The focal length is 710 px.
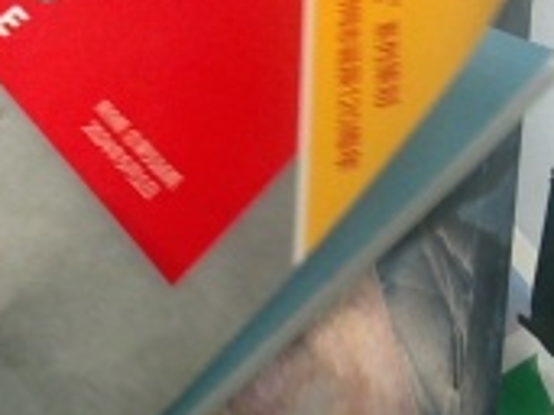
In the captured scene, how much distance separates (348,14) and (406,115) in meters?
0.022

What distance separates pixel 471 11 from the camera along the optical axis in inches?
4.86

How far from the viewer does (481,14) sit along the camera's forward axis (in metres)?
0.123

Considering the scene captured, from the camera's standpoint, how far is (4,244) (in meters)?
0.102

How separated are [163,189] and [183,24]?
33mm

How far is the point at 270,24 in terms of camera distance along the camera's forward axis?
12.5 centimetres

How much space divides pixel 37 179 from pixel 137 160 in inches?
0.66

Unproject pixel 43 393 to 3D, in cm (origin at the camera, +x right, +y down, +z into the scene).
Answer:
(-3.5, 2.7, 10.3)

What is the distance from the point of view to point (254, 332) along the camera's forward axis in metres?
0.105

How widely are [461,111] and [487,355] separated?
0.132ft

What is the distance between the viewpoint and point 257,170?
115mm

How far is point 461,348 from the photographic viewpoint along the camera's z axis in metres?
0.110

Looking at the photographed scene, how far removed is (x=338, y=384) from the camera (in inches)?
4.02

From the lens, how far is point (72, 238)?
0.112 m

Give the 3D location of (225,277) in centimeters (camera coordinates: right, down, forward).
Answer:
(-0.8, 1.0, 10.8)

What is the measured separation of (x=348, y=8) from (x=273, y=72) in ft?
0.060

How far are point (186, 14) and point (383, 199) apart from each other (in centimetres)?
4.9

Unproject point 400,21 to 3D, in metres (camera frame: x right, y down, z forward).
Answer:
(0.021, -0.033, 0.124)
